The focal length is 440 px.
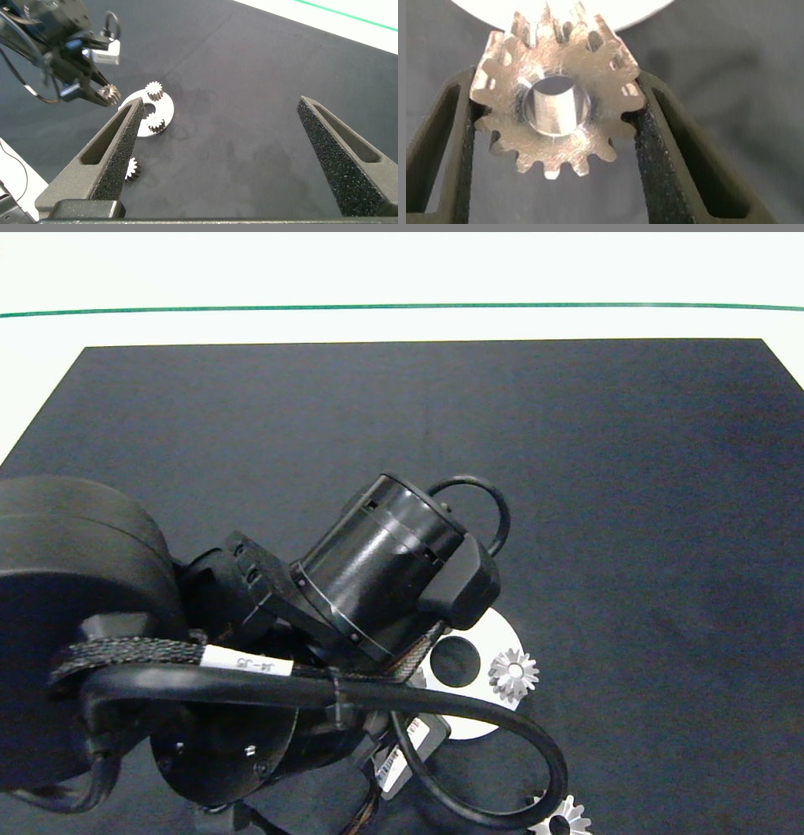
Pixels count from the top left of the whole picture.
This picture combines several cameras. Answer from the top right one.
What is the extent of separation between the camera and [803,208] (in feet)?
0.84

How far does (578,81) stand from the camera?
4.13 inches

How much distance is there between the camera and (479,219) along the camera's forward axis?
0.22m

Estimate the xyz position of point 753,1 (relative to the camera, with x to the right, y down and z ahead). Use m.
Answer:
(0.062, -0.048, 0.203)

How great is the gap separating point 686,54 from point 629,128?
10.3 cm

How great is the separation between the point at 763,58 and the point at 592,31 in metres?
0.13

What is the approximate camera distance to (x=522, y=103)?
10.5 centimetres

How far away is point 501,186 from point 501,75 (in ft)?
0.41

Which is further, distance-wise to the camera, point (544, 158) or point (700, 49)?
point (700, 49)

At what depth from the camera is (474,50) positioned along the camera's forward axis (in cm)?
18.4

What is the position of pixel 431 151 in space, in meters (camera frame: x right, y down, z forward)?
(-0.037, 0.009, 0.089)

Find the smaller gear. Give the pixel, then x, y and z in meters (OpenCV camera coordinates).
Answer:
(554, 111), at (-0.013, 0.000, 0.116)

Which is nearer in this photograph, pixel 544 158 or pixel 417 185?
pixel 417 185

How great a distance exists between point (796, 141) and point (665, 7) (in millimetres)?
98

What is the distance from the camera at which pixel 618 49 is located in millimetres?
103

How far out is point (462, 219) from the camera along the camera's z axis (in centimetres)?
8.2

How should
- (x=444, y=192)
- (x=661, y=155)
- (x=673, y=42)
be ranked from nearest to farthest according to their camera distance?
(x=444, y=192) < (x=661, y=155) < (x=673, y=42)

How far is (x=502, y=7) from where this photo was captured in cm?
17.4
